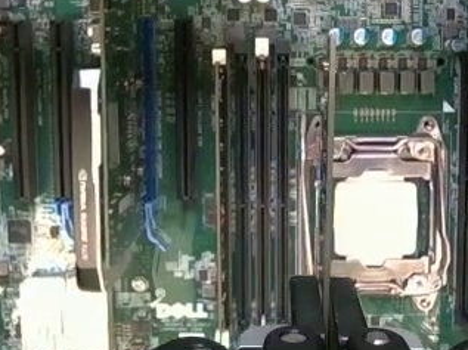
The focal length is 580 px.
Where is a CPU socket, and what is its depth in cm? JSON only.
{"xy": [389, 223], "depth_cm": 29.5}
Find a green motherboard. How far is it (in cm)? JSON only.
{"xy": [205, 46], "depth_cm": 29.4}
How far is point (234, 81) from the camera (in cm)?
28.9
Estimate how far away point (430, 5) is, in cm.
29.5
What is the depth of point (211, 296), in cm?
30.1
